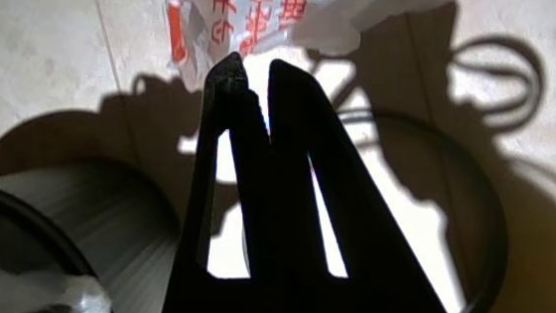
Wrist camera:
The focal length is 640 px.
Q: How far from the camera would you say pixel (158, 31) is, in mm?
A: approx. 669 millimeters
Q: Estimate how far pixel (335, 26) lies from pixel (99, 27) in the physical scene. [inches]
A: approx. 10.8 inches
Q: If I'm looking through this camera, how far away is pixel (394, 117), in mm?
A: approx. 642 millimeters
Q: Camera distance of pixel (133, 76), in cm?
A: approx. 66.9 centimeters
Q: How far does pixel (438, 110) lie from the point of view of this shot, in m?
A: approx. 0.637 meters
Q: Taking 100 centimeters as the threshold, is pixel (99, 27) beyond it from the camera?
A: no
